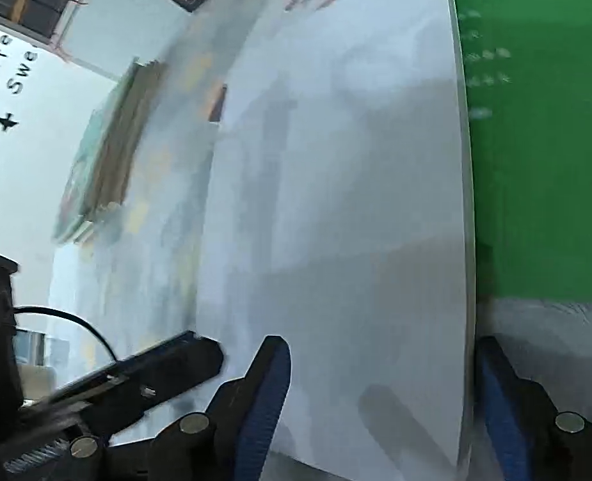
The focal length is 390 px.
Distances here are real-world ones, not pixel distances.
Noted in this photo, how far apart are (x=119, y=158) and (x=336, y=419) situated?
0.408m

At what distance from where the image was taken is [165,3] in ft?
1.744

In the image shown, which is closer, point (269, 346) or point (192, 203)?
point (269, 346)

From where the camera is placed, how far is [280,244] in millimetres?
179

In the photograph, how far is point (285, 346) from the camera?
11.5 cm

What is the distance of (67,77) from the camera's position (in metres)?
1.626

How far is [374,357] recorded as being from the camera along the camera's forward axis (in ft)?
0.425

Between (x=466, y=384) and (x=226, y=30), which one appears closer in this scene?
(x=466, y=384)

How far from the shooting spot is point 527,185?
0.349 feet

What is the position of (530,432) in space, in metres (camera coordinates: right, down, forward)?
(0.046, 0.040, 0.062)

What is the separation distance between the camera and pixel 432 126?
0.130 m

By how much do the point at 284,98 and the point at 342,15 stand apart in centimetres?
5.7

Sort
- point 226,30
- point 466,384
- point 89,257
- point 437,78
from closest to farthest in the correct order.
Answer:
point 466,384 < point 437,78 < point 226,30 < point 89,257

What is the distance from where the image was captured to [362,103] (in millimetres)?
161

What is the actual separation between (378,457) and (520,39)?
162 mm

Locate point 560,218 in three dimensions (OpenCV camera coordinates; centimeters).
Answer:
(7.7, -0.7, 9.7)

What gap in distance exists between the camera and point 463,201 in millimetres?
116

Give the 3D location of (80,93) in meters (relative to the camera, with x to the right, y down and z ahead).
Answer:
(-1.119, -0.720, 1.675)

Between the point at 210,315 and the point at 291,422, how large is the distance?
3.12 inches

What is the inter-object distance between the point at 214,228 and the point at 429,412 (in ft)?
0.516

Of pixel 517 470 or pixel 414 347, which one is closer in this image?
pixel 517 470

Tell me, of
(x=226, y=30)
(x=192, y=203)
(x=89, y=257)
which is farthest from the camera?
(x=89, y=257)

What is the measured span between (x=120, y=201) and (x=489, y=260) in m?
0.404
